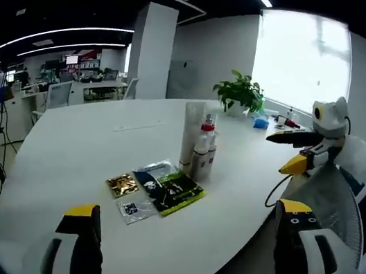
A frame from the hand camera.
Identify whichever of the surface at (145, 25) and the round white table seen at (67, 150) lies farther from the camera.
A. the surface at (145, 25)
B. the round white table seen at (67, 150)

A

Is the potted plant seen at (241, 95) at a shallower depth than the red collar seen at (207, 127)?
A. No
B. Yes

A

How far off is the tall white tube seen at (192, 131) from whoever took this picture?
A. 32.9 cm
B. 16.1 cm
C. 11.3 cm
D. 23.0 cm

A

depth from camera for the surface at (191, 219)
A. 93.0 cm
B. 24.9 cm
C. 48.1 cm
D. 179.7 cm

B

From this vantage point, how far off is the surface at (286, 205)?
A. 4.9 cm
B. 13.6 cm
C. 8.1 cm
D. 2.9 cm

C

